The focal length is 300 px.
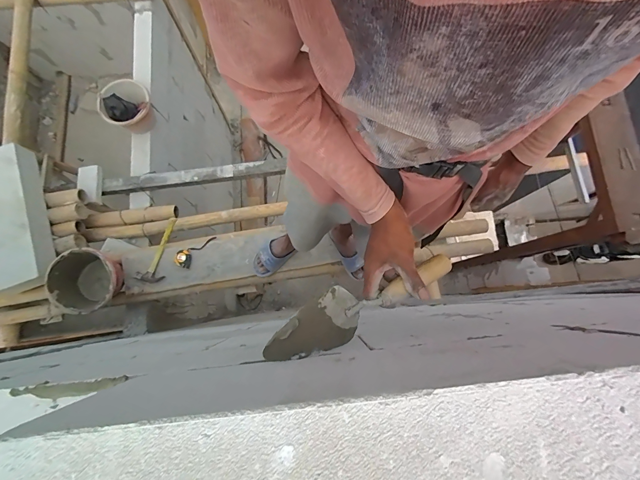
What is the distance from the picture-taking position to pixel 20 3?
1.420m

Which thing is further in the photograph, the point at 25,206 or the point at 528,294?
the point at 25,206

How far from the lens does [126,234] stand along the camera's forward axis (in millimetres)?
1378

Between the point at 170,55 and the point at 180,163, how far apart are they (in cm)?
62.8

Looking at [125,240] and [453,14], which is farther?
[125,240]

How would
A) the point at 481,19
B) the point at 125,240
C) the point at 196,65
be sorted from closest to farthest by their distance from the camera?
1. the point at 481,19
2. the point at 125,240
3. the point at 196,65

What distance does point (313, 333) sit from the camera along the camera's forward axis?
1.400ft

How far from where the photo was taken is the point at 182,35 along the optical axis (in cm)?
192.7

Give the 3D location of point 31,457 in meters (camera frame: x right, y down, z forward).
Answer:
(-0.207, 0.156, 0.219)

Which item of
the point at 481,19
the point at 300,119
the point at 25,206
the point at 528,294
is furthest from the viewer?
the point at 25,206

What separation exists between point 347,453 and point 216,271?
3.702 ft

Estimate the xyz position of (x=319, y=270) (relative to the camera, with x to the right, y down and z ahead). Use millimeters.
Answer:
(-3, 132, 1326)

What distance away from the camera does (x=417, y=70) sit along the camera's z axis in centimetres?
21.7

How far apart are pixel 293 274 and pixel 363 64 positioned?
1104mm

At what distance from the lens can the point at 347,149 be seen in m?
0.395

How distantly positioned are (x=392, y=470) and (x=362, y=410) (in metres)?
0.044

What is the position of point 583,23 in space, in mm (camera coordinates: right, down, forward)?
(145, -119, 168)

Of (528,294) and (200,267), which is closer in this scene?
(528,294)

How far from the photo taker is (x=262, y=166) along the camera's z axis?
1.444 meters

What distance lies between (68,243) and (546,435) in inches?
62.43

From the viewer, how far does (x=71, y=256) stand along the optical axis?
1.132m

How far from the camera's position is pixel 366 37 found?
8.77 inches

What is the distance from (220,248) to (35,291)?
0.730 m
